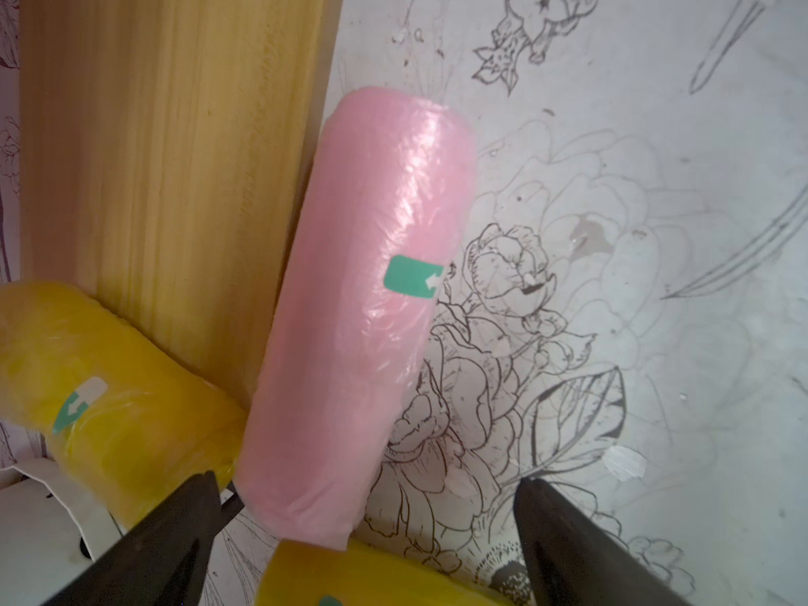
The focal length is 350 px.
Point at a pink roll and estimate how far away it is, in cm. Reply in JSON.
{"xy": [390, 193], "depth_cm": 9.5}
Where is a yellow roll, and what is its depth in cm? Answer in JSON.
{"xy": [140, 425], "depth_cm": 13.2}
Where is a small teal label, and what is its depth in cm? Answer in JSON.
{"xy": [413, 278], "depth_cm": 9.9}
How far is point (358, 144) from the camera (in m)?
0.10
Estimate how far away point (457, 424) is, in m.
0.14
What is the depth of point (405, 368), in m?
0.11
